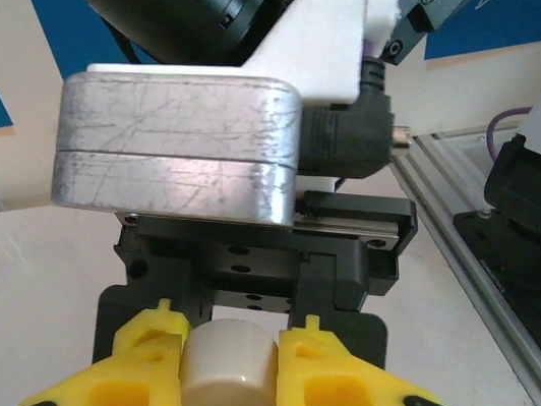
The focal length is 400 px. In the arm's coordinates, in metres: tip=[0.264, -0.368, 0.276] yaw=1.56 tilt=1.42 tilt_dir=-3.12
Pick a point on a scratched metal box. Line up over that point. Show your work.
Scratched metal box: at (173, 148)
Where the gripper would land: (229, 356)
Gap right in the image ≈ 0.002 m
Gap up in the image ≈ -0.001 m
Image right, in the arm's axes = (cos(yaw), sin(yaw)) = (cos(1.56), sin(1.56)) = (0.011, 1.000)
Image up, in the arm's axes = (-sin(yaw), cos(yaw)) = (-1.000, 0.011)
Move = gap right × image right + gap up × image up = 0.002 × (0.011, 1.000) + (-0.001) × (-1.000, 0.011) = (0.001, 0.002) m
Target = tip + move = (0.264, -0.368) + (0.001, 0.002) = (0.265, -0.366) m
Length of the move = √(0.001² + 0.002²) = 0.002 m
Lined up before the move (within 0.02 m)? 0.002 < 0.02, so yes
